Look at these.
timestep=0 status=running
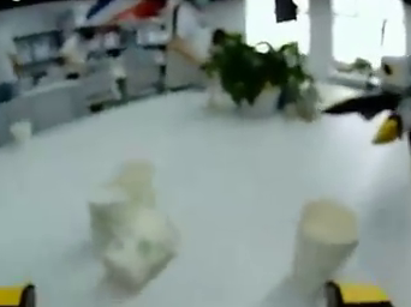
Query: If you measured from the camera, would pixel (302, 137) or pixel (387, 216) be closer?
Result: pixel (387, 216)
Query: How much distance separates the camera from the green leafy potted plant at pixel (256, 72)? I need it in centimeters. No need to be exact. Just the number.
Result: 82
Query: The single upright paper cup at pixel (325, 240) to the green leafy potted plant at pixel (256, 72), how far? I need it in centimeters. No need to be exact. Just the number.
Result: 70
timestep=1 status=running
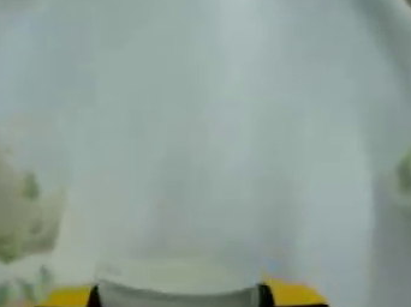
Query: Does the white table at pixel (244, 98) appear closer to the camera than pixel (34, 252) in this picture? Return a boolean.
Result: False
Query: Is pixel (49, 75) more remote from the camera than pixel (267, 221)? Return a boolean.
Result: True
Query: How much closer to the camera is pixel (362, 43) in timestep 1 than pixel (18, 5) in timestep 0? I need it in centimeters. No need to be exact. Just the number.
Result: 306
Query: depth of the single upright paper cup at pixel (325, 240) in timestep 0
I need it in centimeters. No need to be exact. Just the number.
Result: 21
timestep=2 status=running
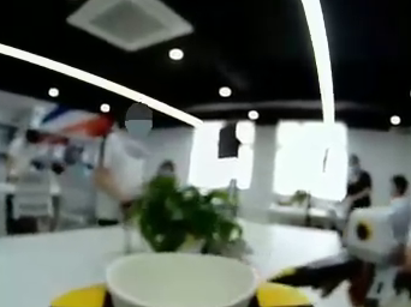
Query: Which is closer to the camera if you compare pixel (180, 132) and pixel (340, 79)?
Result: pixel (340, 79)
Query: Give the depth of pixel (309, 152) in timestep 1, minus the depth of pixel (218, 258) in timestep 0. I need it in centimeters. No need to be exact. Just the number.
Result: -15
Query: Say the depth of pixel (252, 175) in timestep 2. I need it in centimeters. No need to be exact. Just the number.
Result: 591
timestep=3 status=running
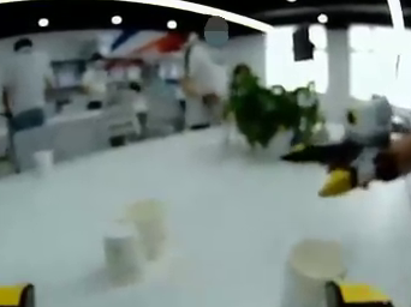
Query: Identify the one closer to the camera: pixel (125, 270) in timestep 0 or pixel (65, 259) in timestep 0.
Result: pixel (125, 270) in timestep 0
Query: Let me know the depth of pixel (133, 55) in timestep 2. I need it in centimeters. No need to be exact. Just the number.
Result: 377
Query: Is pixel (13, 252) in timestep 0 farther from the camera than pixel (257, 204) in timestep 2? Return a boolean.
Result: False
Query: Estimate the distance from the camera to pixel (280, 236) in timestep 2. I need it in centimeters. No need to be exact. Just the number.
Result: 149
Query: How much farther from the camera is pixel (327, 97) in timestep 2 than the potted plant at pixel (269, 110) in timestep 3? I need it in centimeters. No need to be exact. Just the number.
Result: 287
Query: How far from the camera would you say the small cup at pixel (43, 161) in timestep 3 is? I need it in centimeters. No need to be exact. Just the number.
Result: 79
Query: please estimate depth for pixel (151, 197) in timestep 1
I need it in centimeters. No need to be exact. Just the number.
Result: 16
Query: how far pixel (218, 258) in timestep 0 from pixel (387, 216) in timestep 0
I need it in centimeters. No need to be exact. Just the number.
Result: 33
